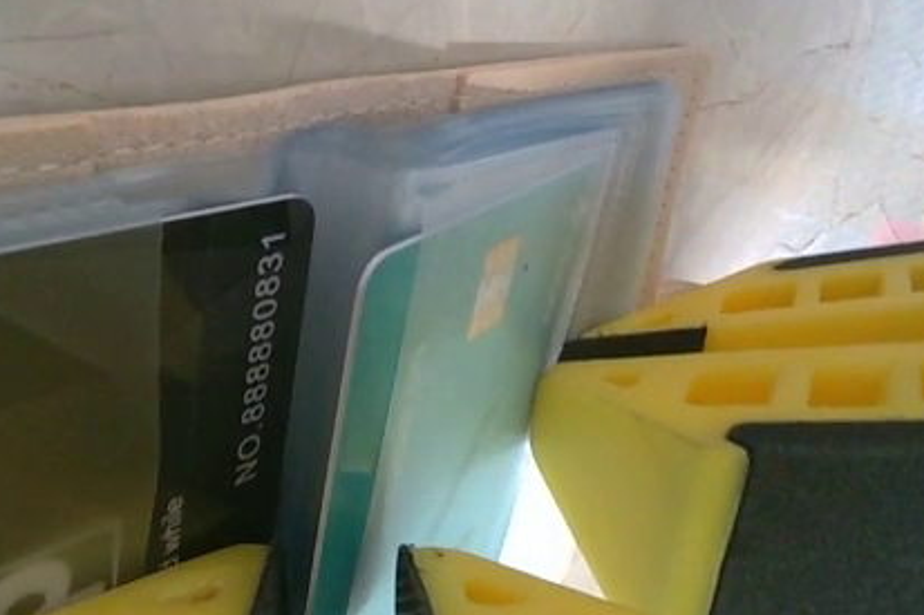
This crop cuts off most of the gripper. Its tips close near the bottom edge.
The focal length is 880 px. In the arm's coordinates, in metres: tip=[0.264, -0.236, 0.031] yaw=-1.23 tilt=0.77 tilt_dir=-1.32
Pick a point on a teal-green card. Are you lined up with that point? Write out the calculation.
Teal-green card: at (450, 370)
Where the gripper would land if lowered straight down: (327, 578)
Offset right in the picture: about 0.020 m
Offset up in the picture: about 0.017 m
Picture right, in the arm's axes = (cos(yaw), sin(yaw)) = (cos(-1.23), sin(-1.23)) = (0.334, -0.942)
Picture up, in the arm's axes = (-sin(yaw), cos(yaw)) = (0.942, 0.334)
Move = offset right * picture right + offset up * picture up = 0.020 * (0.334, -0.942) + 0.017 * (0.942, 0.334) = (0.023, -0.013) m
New position = tip + move = (0.264, -0.236) + (0.023, -0.013) = (0.287, -0.249) m
Distance to move = sqrt(0.023^2 + (-0.013)^2) = 0.026 m
Lined up (within 0.02 m)? 0.026 >= 0.02, so no
